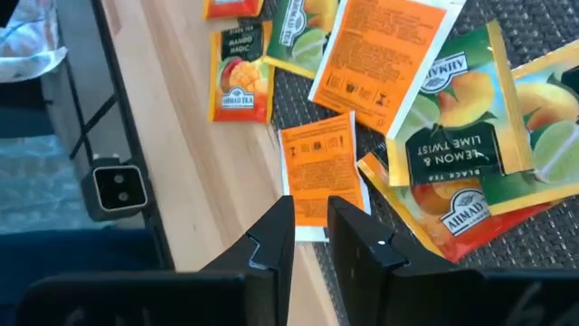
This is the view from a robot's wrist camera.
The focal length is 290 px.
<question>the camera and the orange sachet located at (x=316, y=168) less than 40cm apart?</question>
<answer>yes</answer>
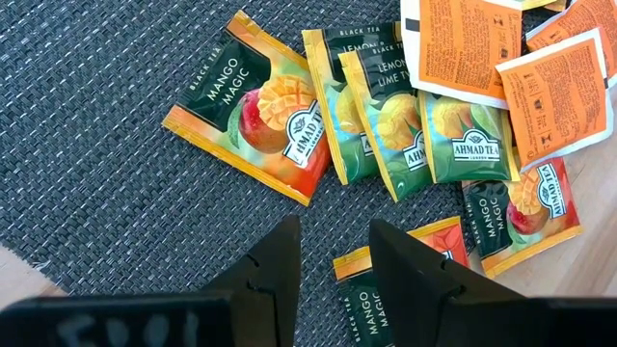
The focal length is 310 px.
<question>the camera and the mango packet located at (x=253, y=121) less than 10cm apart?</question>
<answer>no</answer>
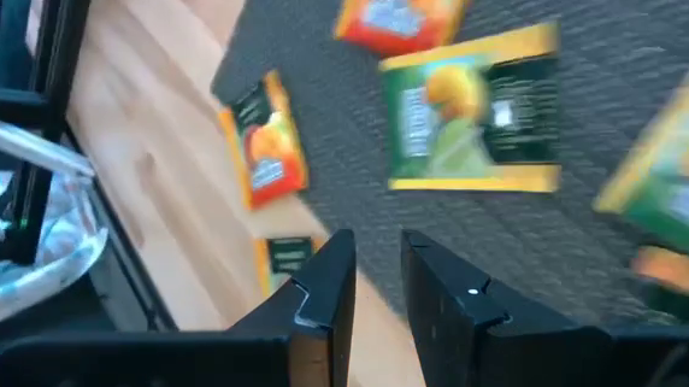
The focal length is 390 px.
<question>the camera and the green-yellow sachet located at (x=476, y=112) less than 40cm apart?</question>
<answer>yes</answer>
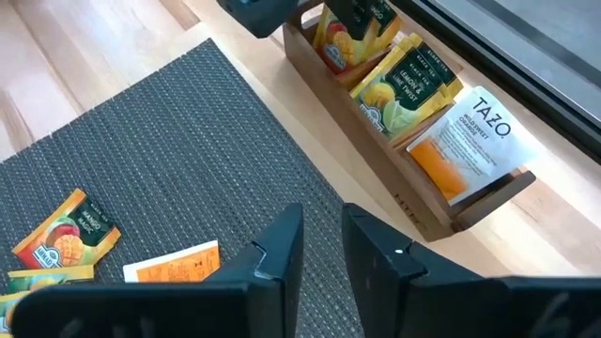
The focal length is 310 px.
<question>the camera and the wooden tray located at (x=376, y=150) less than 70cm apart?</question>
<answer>yes</answer>
